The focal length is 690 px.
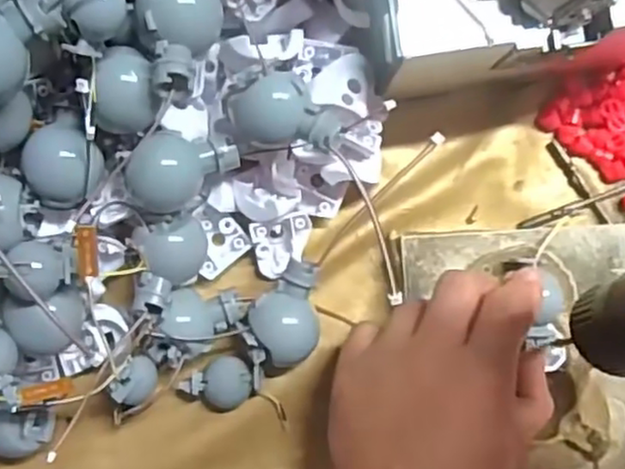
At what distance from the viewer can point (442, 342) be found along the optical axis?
28.1cm

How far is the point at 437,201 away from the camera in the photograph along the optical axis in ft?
1.185

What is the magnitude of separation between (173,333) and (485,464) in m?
0.142

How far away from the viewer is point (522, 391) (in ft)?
1.011

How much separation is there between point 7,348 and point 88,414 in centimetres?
7.8

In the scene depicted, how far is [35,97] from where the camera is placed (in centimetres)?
30.4

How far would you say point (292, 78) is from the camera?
0.294 meters

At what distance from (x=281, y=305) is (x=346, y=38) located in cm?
13.1

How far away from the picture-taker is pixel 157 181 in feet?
0.971

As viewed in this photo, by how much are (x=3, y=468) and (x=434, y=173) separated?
268 mm

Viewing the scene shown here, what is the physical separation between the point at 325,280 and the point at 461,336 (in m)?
0.091

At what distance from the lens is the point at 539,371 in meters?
0.317

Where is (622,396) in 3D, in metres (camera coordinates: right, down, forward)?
(0.135, 0.071, 0.342)

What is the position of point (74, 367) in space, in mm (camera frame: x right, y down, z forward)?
(-124, 69, 344)

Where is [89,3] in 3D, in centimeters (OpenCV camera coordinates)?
(-8.5, -8.8, 24.7)

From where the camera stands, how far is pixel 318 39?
1.089ft

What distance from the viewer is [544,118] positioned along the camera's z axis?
37.2cm
